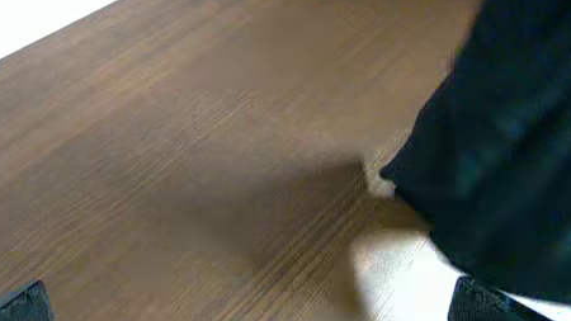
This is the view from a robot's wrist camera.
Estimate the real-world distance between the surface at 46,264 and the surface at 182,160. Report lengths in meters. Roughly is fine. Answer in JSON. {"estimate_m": 0.16}
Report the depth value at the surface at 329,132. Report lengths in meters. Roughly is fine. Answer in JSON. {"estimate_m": 0.49}
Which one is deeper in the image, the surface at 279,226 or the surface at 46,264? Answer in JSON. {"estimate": "surface at 279,226"}
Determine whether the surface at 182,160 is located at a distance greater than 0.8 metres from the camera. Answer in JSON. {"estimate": false}
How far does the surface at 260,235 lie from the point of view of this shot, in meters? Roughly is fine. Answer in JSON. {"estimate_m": 0.40}
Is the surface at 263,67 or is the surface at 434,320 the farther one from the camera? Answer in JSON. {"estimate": "surface at 263,67"}
